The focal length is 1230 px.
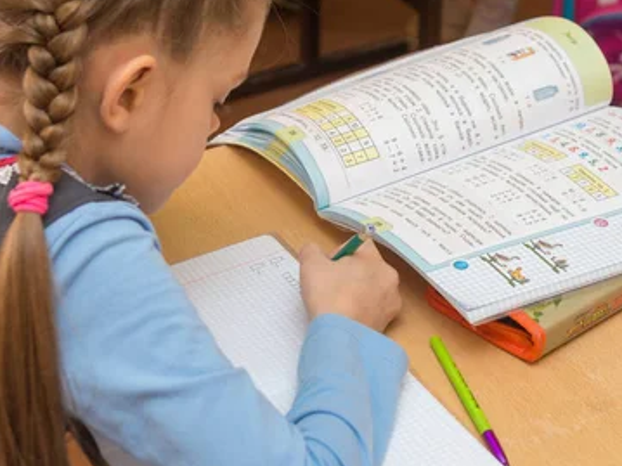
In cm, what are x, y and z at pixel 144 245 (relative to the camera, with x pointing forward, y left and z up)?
(79, 11, -1)

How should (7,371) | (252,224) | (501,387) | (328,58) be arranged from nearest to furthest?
(7,371) → (501,387) → (252,224) → (328,58)

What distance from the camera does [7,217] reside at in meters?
0.78

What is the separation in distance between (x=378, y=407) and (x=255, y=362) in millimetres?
105

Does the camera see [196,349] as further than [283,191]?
No

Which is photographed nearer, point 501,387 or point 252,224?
point 501,387

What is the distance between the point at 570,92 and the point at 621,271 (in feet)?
0.80

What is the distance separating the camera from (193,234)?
107 cm

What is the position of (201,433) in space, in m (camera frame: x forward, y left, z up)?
(0.75, 0.07, -0.12)

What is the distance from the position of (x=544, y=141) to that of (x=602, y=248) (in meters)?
0.17

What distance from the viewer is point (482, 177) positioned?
106 centimetres

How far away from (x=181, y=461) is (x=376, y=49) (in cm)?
197

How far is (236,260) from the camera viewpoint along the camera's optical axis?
102cm

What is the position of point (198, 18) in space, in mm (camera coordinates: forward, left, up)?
(826, 76, 144)

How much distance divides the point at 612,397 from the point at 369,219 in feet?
0.82

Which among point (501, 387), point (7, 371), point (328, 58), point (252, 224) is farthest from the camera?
point (328, 58)

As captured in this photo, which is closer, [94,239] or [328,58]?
[94,239]

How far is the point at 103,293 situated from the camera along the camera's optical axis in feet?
2.50

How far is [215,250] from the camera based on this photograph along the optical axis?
3.42 feet

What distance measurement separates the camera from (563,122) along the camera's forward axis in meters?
1.14

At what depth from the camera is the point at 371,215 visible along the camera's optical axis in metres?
1.02

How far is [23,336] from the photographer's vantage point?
74 cm

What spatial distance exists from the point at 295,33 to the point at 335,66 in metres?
0.17
